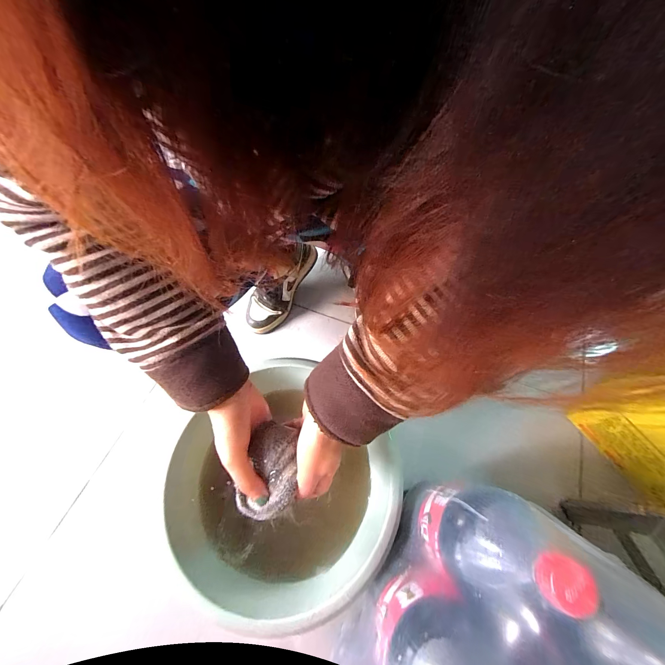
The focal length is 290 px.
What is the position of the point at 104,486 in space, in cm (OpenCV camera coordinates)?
(-42.0, 28.3, 53.1)

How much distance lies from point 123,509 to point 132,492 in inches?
1.16

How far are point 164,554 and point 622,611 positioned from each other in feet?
2.40

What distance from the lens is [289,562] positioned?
1.317 ft

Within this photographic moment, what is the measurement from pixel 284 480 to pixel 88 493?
1.548 ft

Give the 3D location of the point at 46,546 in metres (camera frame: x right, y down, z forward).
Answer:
(-0.470, 0.352, 0.475)

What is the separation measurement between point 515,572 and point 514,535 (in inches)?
1.07

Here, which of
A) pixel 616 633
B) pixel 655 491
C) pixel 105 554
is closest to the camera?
pixel 616 633

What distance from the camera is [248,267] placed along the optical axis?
11.53 inches

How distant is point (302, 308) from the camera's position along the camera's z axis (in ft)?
2.19

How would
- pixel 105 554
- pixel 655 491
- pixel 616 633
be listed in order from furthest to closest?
pixel 105 554, pixel 655 491, pixel 616 633

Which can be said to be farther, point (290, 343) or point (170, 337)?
point (290, 343)

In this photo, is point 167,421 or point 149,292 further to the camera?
point 167,421

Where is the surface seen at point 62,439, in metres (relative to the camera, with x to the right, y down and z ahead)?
(-0.442, 0.175, 0.472)

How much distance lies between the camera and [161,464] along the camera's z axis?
0.61m

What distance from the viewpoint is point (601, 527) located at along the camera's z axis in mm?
436

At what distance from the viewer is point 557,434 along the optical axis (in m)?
0.57

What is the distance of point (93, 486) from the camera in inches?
20.35

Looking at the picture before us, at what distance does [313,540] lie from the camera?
0.41 metres

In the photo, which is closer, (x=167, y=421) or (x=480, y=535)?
(x=480, y=535)

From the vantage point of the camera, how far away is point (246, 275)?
0.29 meters

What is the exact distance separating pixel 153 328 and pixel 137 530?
56.0 centimetres

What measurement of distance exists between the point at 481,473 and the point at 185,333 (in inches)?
20.37
